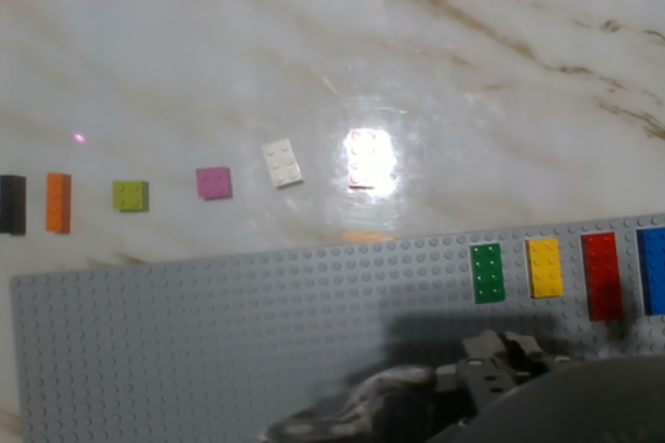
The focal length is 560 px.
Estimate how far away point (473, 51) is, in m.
0.322
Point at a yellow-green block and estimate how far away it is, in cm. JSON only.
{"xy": [129, 191], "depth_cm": 30.6}
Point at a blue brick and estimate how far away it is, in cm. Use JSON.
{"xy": [655, 239], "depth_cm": 31.5}
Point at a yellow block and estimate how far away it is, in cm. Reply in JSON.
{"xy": [543, 247], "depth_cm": 31.3}
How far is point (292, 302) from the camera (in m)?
0.312
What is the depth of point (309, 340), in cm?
31.1
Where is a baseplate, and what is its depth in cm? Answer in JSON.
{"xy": [179, 351], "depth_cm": 31.0}
